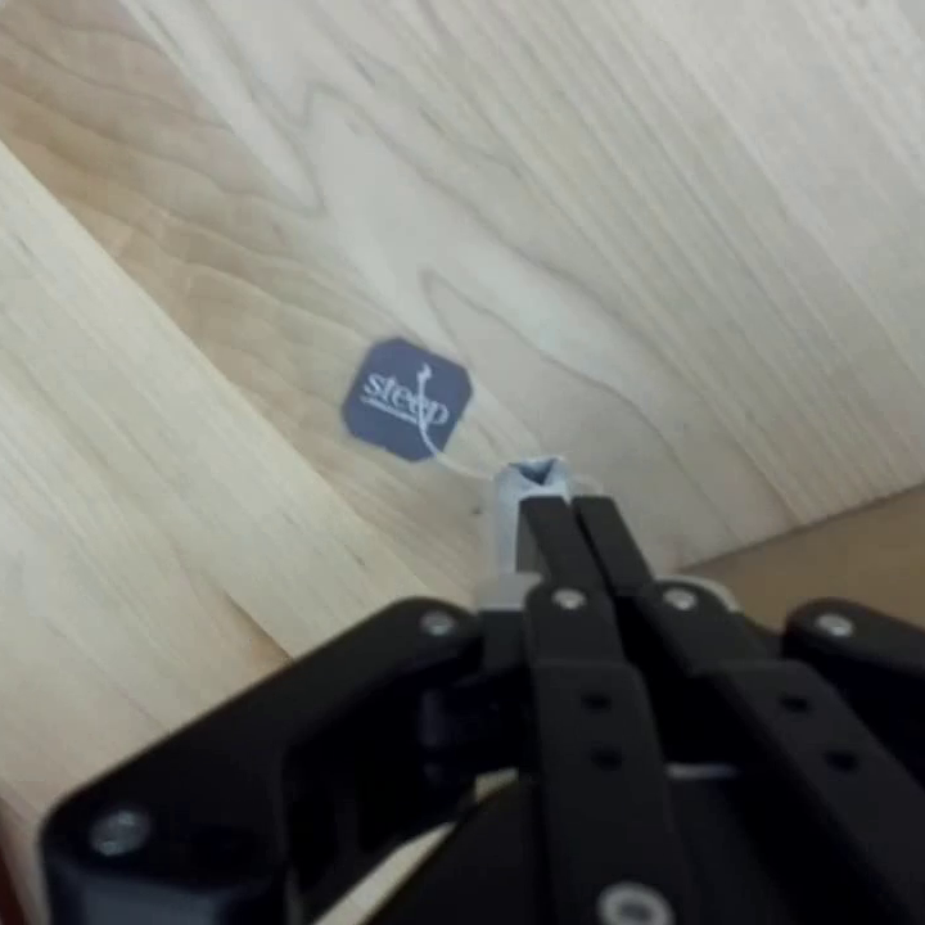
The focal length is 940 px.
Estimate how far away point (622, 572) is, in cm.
14.1
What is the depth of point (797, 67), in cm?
21.0
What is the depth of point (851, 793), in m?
0.084
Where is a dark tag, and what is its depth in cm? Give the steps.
Location: (387, 409)
Endpoints: (356, 377), (456, 423)
Span in the image = √((456 − 356)² + (423 − 377)²) = 110 px
Physical span ≈ 2.8 cm
Distance from the camera = focal length × physical span ÷ span in the image = 940 × 2.8 ÷ 110 = 23.9 cm
